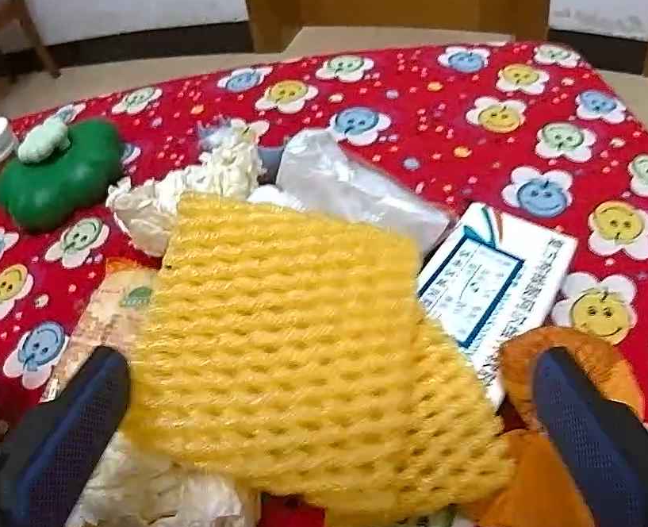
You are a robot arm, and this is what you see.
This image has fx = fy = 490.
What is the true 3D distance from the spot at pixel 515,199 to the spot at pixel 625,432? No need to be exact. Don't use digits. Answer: seventeen centimetres
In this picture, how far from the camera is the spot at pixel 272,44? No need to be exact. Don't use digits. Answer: one hundred fifty-seven centimetres
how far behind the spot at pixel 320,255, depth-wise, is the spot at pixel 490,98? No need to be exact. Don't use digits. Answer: fifteen centimetres
